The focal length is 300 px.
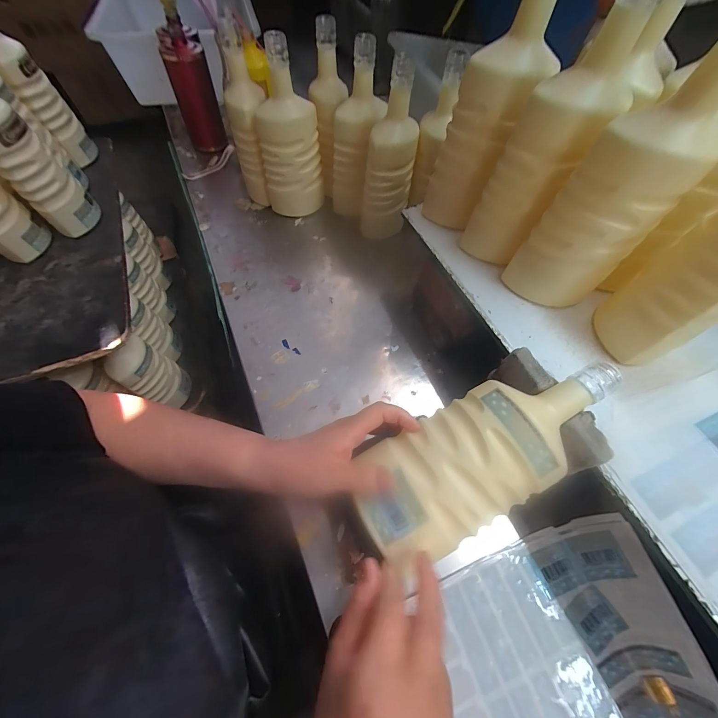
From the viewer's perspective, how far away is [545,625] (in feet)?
1.035

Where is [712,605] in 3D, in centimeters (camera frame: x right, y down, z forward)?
(26.4, 18.5, 22.6)

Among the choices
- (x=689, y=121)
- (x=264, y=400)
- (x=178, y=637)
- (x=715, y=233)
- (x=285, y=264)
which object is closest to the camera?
(x=178, y=637)

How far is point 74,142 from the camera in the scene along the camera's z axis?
1.839ft

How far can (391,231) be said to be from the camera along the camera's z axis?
599 millimetres

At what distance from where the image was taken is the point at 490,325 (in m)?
0.356

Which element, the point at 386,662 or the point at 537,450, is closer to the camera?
the point at 386,662

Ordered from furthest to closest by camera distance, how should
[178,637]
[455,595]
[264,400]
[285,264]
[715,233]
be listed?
[285,264]
[264,400]
[455,595]
[715,233]
[178,637]

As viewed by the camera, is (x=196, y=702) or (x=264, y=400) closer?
(x=196, y=702)

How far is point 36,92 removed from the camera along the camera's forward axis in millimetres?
481

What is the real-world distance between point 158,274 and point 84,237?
0.231 meters

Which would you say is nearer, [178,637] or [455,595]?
[178,637]

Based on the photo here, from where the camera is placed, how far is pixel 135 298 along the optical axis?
60.4 cm

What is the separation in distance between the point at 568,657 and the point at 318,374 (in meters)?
0.412

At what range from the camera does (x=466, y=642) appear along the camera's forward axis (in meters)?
0.307

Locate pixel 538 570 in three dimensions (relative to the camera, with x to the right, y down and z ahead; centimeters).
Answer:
(20.3, 23.8, 34.1)

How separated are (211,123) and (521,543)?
93.0 centimetres

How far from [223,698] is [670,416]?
17.60 inches

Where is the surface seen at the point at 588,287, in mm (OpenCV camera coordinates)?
(267, -83, 351)

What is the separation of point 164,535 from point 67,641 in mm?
77

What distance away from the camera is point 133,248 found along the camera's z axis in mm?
666

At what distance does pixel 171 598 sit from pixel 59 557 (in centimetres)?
7.5

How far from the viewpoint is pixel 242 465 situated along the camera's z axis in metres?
0.270
